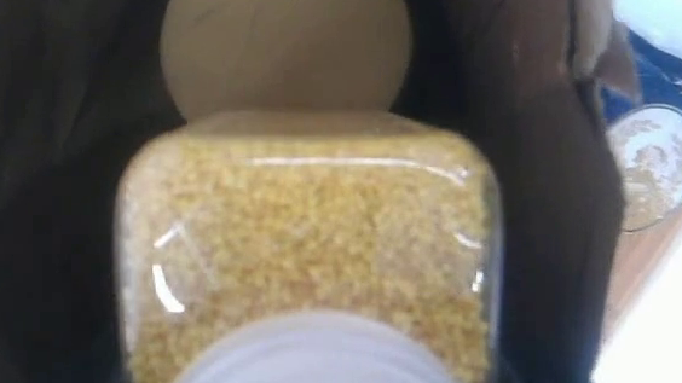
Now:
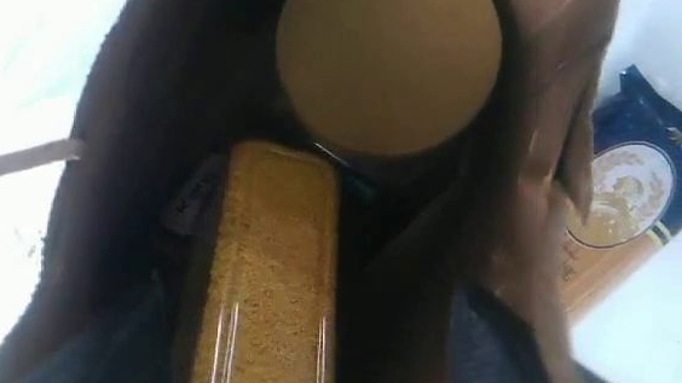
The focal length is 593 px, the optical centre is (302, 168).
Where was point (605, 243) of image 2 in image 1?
[642, 224]
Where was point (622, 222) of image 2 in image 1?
[653, 197]
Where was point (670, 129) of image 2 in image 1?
[678, 83]
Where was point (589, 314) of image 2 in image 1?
[640, 302]
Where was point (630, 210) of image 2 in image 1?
[659, 182]
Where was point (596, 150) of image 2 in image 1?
[606, 124]
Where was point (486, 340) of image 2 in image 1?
on the gripper
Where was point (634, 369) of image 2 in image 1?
out of view
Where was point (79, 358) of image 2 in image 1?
on the gripper
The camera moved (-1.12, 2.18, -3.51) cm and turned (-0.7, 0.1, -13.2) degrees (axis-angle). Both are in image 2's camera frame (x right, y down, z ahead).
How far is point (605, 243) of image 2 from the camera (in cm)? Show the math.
Match in image 1: (642, 224)
Lens distortion: small
With the camera's turn undone = (642, 224) rotated by (0.7, -0.1, 13.2) degrees = (619, 292)
Disparity in y = 292 − 243 = 49 px
Pixels from centre = 292 − 168 = 124 px
Depth = (focal length × move down − pixels from centre × move ahead) / disparity = (593 × 2.18 − 124 × (-3.51)) / 49 = (1292.74 − (-435.24)) / 49 = 1727.98 / 49 = 35.3 cm
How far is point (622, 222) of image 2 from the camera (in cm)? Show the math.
Match in image 1: (653, 197)
Lens distortion: small
With the camera's turn undone = (653, 197) rotated by (0.7, -0.1, 13.2) degrees = (636, 269)
Disparity in y = 269 − 222 = 47 px
Pixels from centre = 269 − 168 = 101 px
Depth = (focal length × move down − pixels from centre × move ahead) / disparity = (593 × 2.18 − 101 × (-3.51)) / 47 = (1292.74 − (-354.51)) / 47 = 1647.25 / 47 = 35.0 cm
